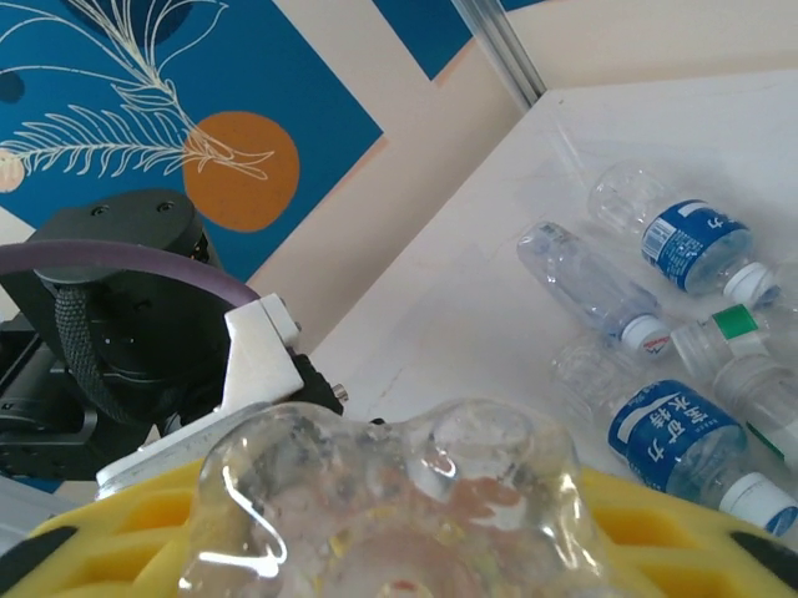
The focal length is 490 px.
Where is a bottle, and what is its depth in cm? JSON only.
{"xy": [607, 302], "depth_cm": 38.8}
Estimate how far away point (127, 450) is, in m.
0.220
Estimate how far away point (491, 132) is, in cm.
81.1
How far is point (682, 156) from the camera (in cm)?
49.4
